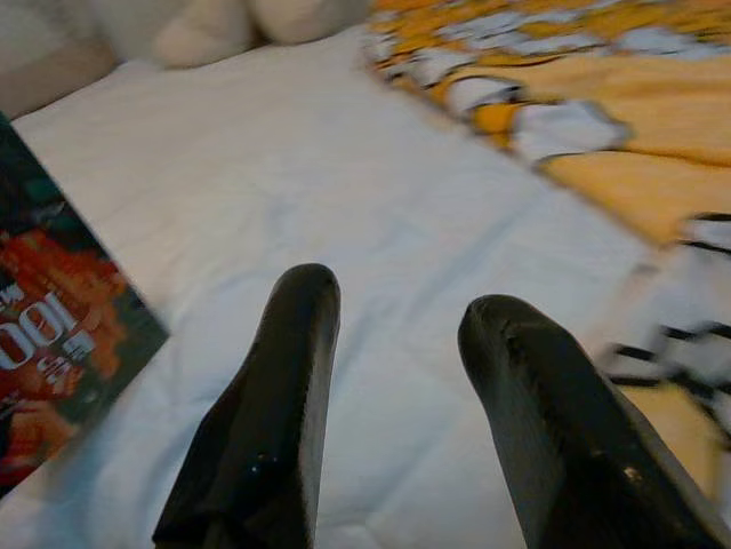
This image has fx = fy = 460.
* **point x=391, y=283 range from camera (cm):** 33.1
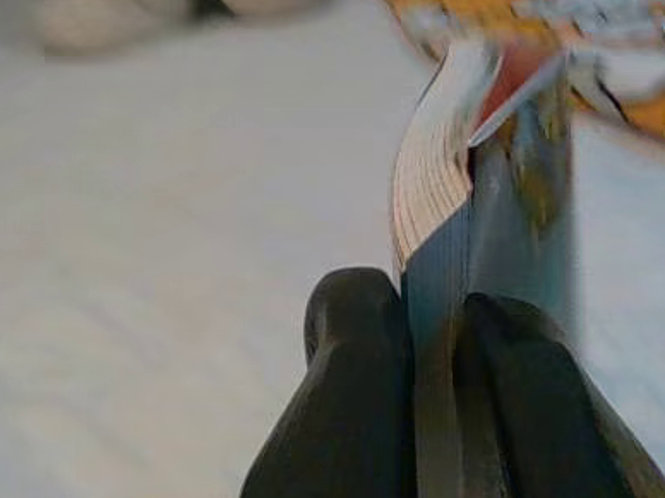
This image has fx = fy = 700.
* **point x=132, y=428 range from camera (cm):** 38.1
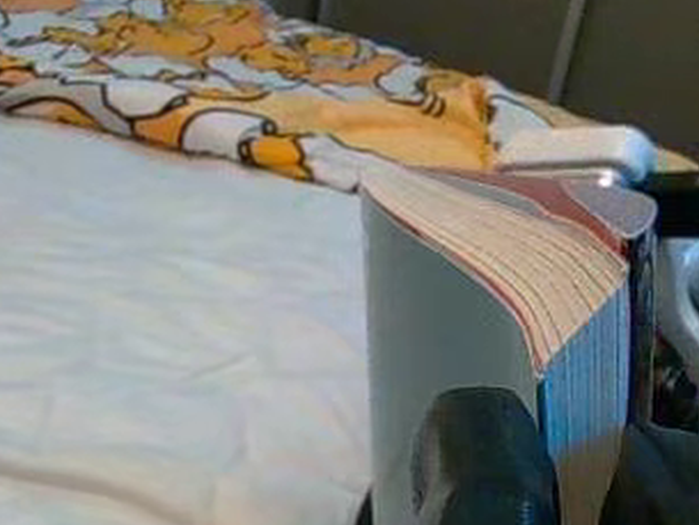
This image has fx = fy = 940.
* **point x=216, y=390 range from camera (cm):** 63.9
